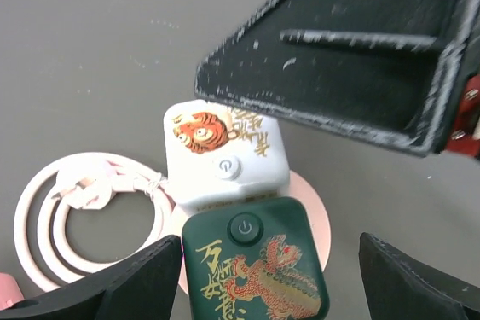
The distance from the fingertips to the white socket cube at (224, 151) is five centimetres.
